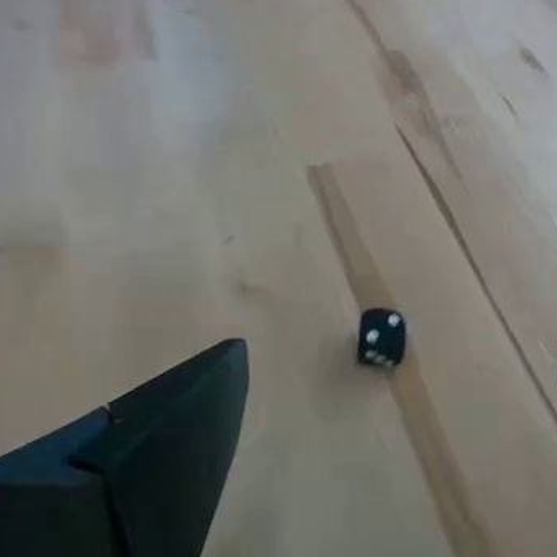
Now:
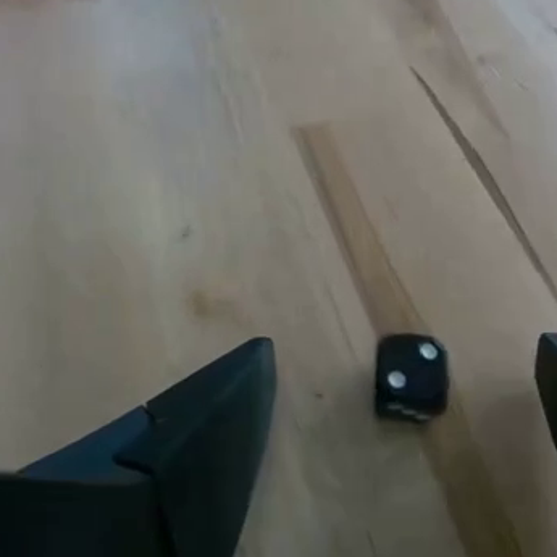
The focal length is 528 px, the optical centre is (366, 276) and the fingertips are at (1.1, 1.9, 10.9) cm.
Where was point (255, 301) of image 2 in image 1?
[279, 286]
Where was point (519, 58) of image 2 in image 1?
[476, 121]
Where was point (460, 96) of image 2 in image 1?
[429, 147]
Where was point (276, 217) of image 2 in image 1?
[294, 230]
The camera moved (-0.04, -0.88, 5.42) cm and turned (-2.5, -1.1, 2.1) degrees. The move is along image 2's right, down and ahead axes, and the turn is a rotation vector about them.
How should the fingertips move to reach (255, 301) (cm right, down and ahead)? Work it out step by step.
Same point in image 1: (279, 286)
Lens distortion: small
With the camera's turn undone = (279, 286) rotated by (2.5, 1.1, -2.1) degrees = (289, 266)
Parallax in y = 266 - 301 = -35 px
Pixels from centre = 266 - 276 = -10 px
Depth = (focal length × move down - pixels from centre × move ahead) / parallax = (528 × (-0.88) - (-10) × 5.42) / (-35) = (-464.64 - (-54.2)) / (-35) = -410.44 / (-35) = 11.7 cm
Right of the camera = (x - centre x) × depth / focal length = (255 - 366) × 11.7 / 528 = -2.5 cm
Down from the camera = (y - centre y) × depth / focal length = (301 - 276) × 11.7 / 528 = 0.6 cm
From the fingertips = (right, down, depth) - fingertips = (-2.5, 0.6, 11.7) - (1.1, 1.9, 10.9) = (-3.6, -1.3, 0.8) cm
If I closed now, would that point be between the fingertips? maybe
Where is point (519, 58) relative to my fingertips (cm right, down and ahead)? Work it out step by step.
Same point in image 1: (476, 121)
Lens distortion: small
With the camera's turn undone = (476, 121) rotated by (2.5, 1.1, -2.1) degrees = (482, 91)
Parallax in x = 482 - 519 = -37 px
Pixels from centre = 482 - 366 = 116 px
Depth = (focal length × move right - pixels from centre × move ahead) / parallax = (528 × (-0.04) - 116 × 5.42) / (-37) = (-21.12 - 628.72) / (-37) = -649.84 / (-37) = 17.6 cm
Right of the camera = (x - centre x) × depth / focal length = (519 - 366) × 17.6 / 528 = 5.1 cm
Down from the camera = (y - centre y) × depth / focal length = (58 - 276) × 17.6 / 528 = -7.3 cm
From the fingertips = (right, down, depth) - fingertips = (5.1, -7.3, 17.6) - (1.1, 1.9, 10.9) = (4.0, -9.2, 6.7) cm
If I closed now, would that point be between the fingertips? no
